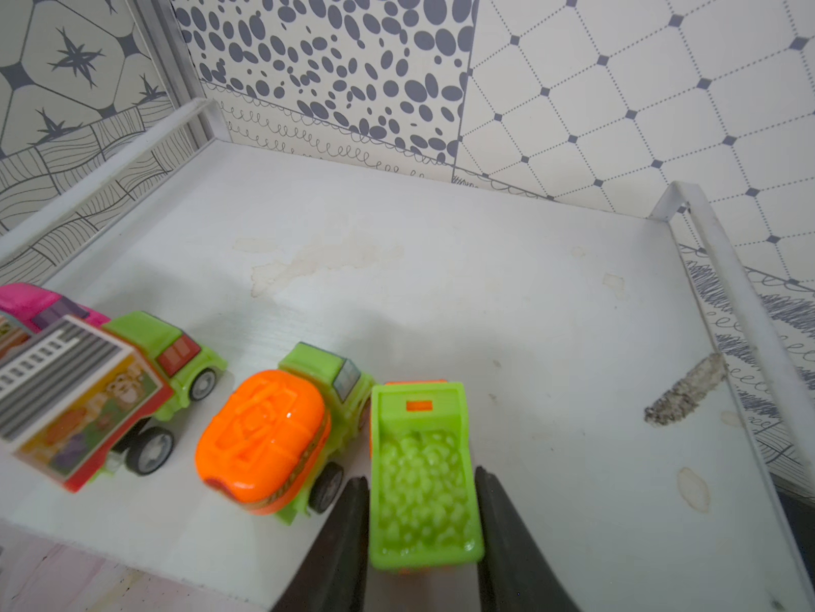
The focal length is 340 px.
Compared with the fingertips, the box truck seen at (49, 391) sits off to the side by 3.5 inches to the left.
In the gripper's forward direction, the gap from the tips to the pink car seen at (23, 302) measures 1.2 inches.
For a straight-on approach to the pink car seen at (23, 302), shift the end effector 4.9 inches to the left and 1.6 inches up.
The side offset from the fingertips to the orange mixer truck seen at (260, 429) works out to 1.5 inches to the left.
